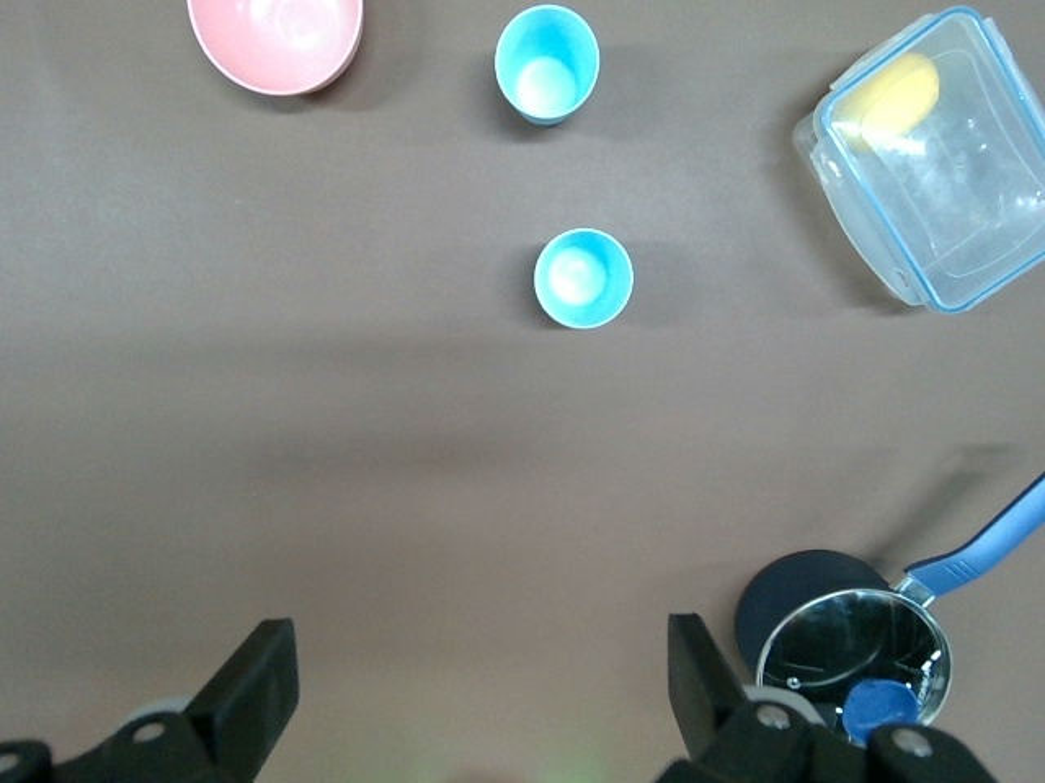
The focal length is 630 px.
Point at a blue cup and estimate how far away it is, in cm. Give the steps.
Position in the image: (582, 276)
Opposite edges: (549, 313), (619, 243)
Size in the image = sqrt((619 - 549)^2 + (313 - 243)^2) = 99 px
Actual size: about 8.3 cm
Distance from the camera = focal length * actual size / size in the image = 630 * 8.3 / 99 = 52.8 cm
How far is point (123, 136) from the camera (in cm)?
55.5
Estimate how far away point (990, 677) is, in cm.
63.7
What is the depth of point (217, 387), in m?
0.598
